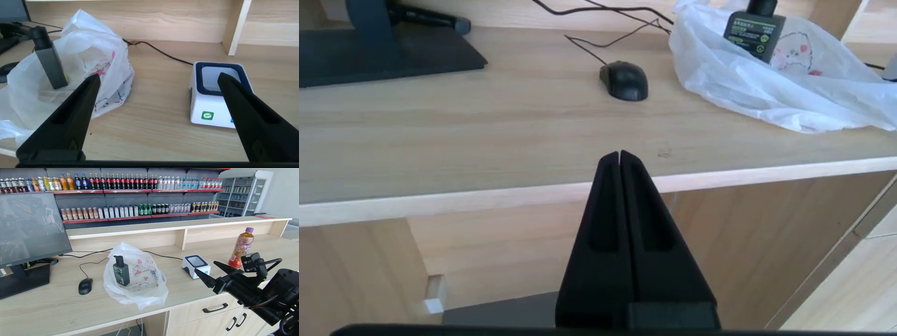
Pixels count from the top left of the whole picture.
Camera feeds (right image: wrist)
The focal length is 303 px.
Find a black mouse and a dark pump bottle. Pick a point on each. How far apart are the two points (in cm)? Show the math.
Black mouse: at (625, 79), depth ≈ 37.6 cm
Dark pump bottle: at (755, 34), depth ≈ 39.6 cm
Gap across the image ≈ 18.9 cm
Depth gap = 39.6 - 37.6 = 2.0 cm
Straight-line distance = √(gap across the image² + depth gap²) = √(18.9² + 2.0²) = 19.0 cm
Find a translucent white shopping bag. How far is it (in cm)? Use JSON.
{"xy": [785, 76], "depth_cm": 34.1}
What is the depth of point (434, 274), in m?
0.961
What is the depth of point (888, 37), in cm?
78.3
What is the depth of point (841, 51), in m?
0.446
